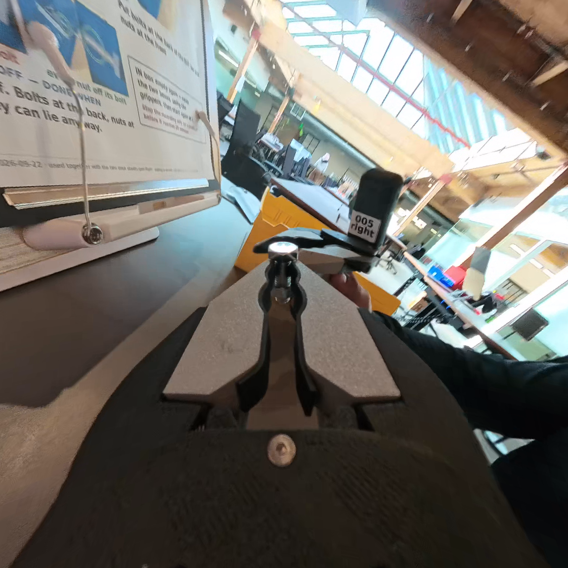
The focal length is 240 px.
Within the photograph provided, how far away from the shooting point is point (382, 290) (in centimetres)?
39.0

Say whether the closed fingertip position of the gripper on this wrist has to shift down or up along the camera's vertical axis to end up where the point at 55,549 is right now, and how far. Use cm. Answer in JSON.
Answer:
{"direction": "down", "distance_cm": 6.0}

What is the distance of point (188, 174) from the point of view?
9.93 inches

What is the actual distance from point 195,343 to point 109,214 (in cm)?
11.5

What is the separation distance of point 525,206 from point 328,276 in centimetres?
488.1

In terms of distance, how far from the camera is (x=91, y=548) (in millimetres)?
38

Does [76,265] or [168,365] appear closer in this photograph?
[168,365]

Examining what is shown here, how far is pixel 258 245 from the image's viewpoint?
0.200 m

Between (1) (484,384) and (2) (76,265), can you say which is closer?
(2) (76,265)

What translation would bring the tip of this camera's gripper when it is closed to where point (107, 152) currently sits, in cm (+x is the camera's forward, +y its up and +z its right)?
(0.1, 7.0, -11.3)

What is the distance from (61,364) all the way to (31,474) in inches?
2.43

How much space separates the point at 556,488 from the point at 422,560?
1.363ft

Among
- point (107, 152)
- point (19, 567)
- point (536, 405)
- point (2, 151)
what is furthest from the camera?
point (536, 405)

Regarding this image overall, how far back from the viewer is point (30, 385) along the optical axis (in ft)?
0.460

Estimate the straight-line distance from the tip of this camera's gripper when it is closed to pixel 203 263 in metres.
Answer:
0.221

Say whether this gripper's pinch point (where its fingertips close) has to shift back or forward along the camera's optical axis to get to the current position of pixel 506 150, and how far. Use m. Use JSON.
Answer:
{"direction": "forward", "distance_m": 4.652}

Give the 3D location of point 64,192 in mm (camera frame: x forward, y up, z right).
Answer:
(128, 49, -118)

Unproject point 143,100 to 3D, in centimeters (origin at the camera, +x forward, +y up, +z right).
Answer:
(18.1, 14.0, -10.6)

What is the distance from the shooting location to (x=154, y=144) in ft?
0.647

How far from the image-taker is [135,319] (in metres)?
0.212

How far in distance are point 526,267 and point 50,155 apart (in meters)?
6.613

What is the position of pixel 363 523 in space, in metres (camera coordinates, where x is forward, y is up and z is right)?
(0.041, -0.041, 0.014)

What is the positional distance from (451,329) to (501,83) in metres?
3.924

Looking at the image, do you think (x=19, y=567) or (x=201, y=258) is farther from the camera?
(x=201, y=258)

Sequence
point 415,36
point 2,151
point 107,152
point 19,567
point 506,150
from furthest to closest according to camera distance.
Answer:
point 506,150, point 415,36, point 107,152, point 2,151, point 19,567

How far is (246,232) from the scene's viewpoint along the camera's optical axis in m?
0.536

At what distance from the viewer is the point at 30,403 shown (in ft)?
0.442
